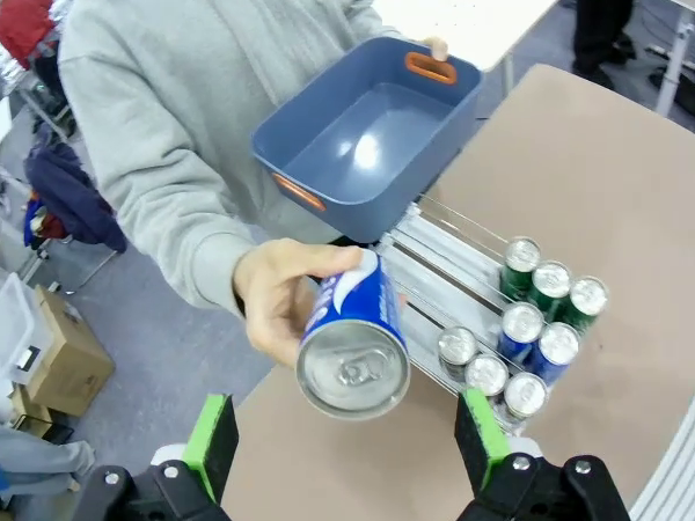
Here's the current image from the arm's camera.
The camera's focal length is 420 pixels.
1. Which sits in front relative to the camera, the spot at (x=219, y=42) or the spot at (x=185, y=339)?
spot at (x=219, y=42)
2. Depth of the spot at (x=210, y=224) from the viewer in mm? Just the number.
391
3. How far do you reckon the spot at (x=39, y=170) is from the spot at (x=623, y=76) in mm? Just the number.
3225
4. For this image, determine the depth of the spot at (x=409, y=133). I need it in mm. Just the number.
562
